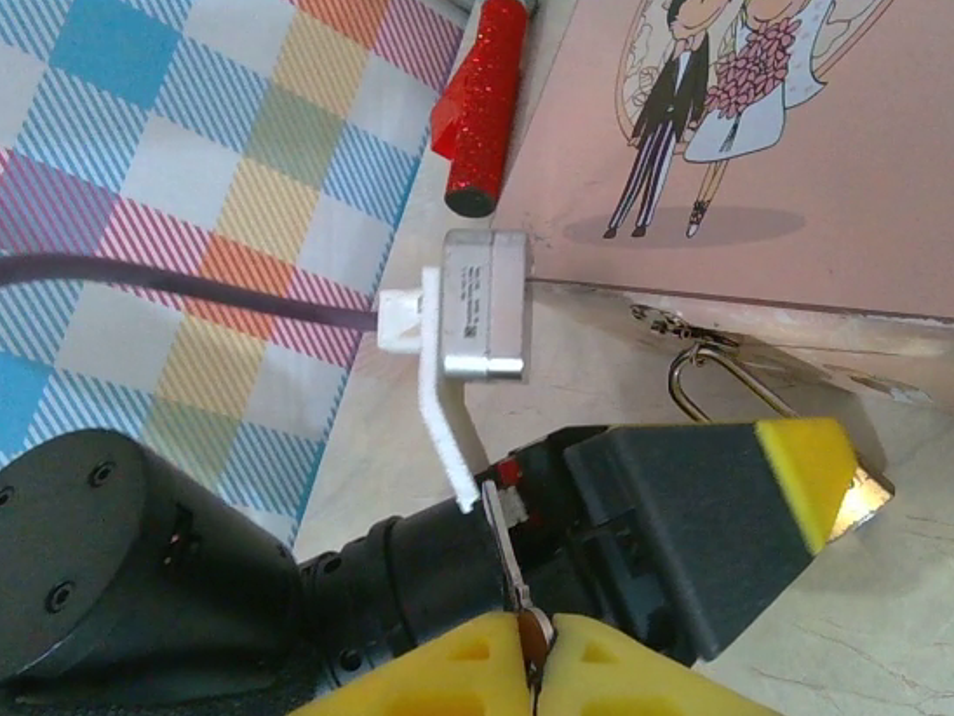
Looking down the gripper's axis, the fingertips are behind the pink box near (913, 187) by 6.7 cm.
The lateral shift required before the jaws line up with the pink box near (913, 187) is 7.3 cm right.
